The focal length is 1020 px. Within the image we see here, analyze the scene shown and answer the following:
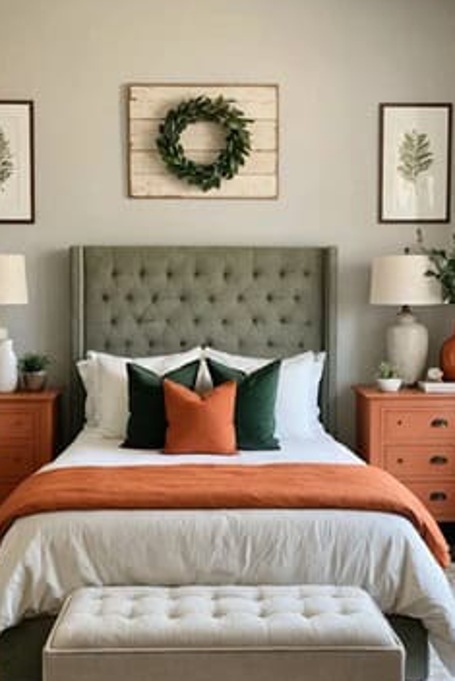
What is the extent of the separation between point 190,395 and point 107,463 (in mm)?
585

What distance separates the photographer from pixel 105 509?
3.54 metres

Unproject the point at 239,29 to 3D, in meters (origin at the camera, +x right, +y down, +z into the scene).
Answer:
(0.07, -1.76, 5.77)

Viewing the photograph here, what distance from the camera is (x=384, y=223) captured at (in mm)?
5900

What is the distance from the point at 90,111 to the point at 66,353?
4.56ft

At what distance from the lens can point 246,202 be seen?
584 cm

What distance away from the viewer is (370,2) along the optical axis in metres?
5.82

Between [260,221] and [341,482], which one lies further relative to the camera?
[260,221]

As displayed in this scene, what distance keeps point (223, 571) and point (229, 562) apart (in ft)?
0.12

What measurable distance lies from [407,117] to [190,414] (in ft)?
7.68

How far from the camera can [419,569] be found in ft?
11.3

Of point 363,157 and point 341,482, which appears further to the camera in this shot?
point 363,157

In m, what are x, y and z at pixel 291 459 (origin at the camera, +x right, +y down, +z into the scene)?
(0.29, 0.53, 4.55)

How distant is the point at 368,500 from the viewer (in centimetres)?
360

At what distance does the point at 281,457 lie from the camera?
461 cm

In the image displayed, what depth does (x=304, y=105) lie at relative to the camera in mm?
5843

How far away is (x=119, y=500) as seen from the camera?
357cm

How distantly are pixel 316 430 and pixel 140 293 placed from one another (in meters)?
1.27

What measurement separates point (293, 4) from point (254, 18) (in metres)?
0.23

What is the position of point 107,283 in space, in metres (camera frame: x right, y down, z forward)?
(-0.67, -0.32, 5.70)

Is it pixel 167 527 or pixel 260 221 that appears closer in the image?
pixel 167 527
